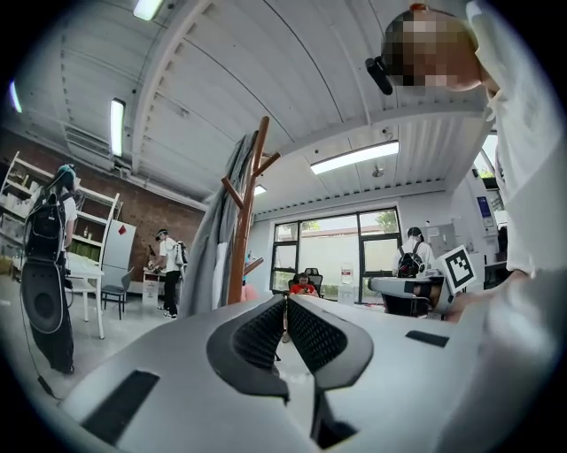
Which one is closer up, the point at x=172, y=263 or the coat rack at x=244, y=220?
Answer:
The coat rack at x=244, y=220.
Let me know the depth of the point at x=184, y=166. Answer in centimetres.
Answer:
222.2 centimetres.
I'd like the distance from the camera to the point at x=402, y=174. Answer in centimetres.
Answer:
204.0 centimetres.
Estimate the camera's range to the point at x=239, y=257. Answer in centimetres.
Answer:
31.1 centimetres.
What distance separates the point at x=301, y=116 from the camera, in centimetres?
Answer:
136.3 centimetres.
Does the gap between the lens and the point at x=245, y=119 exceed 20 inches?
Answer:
Yes.
